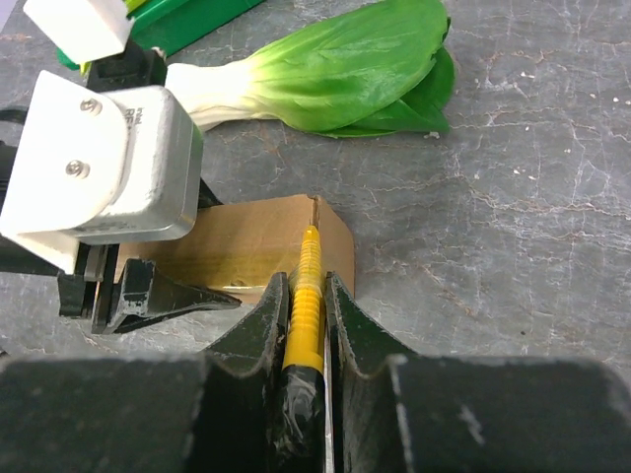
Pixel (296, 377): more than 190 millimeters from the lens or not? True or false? False.
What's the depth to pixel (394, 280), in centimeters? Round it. 28
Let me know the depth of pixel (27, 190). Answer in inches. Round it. 4
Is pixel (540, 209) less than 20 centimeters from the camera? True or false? False.
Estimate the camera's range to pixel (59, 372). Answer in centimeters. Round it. 3
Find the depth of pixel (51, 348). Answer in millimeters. 376
